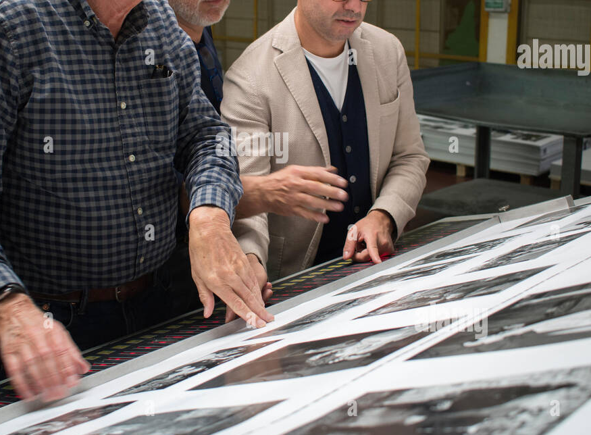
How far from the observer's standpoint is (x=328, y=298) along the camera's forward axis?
1.49m

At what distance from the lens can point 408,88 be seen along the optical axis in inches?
86.3

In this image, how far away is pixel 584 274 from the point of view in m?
1.11

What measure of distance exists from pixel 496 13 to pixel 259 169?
219 inches

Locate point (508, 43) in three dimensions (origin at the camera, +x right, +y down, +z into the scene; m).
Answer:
(1.87, -1.53, 6.85)

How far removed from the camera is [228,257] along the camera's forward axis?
1382 millimetres

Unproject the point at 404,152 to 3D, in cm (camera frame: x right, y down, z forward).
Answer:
(30, -18, 217)

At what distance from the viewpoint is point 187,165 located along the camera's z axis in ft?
5.36

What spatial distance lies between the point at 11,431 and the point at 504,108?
4.29 meters

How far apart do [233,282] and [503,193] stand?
3.24 meters

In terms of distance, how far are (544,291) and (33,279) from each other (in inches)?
37.5

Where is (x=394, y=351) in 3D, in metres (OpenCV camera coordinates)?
(0.12, 0.17, 0.98)

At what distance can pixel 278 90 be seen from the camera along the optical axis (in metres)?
1.97

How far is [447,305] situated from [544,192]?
3379 mm

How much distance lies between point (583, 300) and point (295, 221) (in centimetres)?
109

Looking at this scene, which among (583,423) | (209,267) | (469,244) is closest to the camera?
(583,423)

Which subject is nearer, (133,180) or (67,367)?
(67,367)

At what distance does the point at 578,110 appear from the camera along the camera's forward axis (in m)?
4.86

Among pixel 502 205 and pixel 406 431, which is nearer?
pixel 406 431

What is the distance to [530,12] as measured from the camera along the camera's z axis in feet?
22.2

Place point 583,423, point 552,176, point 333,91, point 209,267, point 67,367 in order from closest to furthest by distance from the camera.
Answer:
point 583,423, point 67,367, point 209,267, point 333,91, point 552,176

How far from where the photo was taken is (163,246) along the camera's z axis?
1598 mm
